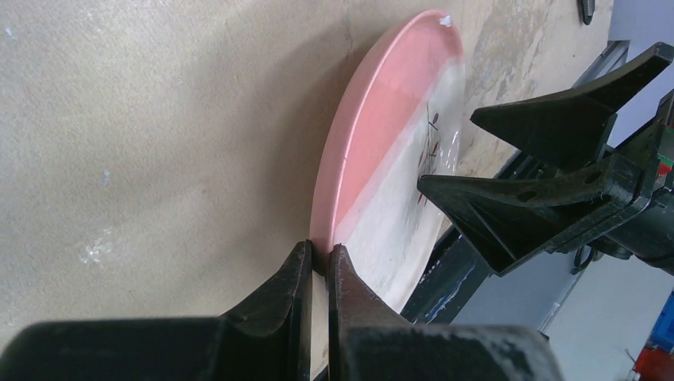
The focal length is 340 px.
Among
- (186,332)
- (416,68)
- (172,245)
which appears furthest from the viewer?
(416,68)

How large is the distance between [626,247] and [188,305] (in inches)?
10.17

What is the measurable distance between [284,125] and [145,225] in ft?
0.293

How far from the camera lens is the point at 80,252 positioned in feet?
0.500

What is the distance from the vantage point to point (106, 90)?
14.0cm

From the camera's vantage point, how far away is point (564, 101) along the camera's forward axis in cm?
23.5

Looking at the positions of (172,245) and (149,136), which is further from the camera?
(172,245)

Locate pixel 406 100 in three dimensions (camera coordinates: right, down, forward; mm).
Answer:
(40, -56, 211)

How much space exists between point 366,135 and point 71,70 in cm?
12.9

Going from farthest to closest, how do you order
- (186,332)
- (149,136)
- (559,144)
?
(559,144) > (149,136) > (186,332)

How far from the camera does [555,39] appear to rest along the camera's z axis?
381 mm

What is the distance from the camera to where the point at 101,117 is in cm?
14.1

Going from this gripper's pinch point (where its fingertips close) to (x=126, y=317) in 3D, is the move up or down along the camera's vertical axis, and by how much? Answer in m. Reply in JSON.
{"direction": "down", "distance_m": 0.040}

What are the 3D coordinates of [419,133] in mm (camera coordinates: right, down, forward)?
(54, -40, 236)

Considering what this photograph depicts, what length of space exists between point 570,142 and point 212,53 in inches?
9.71

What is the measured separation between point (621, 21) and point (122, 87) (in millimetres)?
667

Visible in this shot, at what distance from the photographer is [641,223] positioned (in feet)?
0.602

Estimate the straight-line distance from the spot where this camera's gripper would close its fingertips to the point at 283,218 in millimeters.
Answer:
77

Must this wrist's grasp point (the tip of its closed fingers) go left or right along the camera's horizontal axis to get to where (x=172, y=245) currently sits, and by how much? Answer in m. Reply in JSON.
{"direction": "left", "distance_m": 0.081}

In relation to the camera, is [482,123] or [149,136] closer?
[149,136]

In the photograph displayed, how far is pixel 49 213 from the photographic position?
0.141 m

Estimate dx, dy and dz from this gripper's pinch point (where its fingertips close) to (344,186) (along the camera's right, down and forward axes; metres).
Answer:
(0.009, -0.027, 0.027)

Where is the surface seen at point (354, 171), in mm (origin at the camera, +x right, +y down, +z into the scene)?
(7, -11, 181)

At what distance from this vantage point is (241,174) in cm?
19.1

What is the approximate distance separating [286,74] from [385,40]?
2.20 inches

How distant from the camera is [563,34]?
393 millimetres

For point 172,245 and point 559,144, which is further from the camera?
point 559,144
